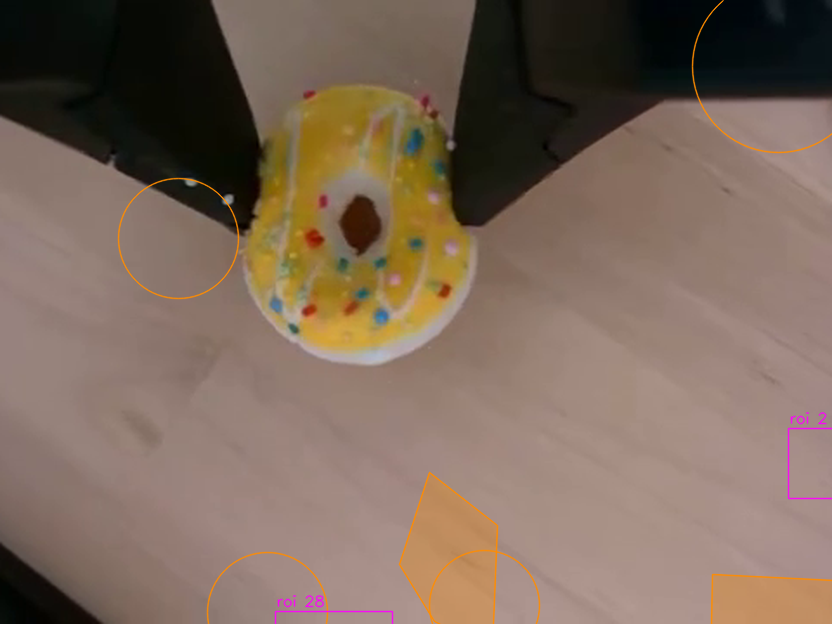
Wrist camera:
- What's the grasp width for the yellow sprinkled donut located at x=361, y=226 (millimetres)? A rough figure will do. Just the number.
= 36
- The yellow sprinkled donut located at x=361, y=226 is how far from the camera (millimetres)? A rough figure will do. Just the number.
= 97
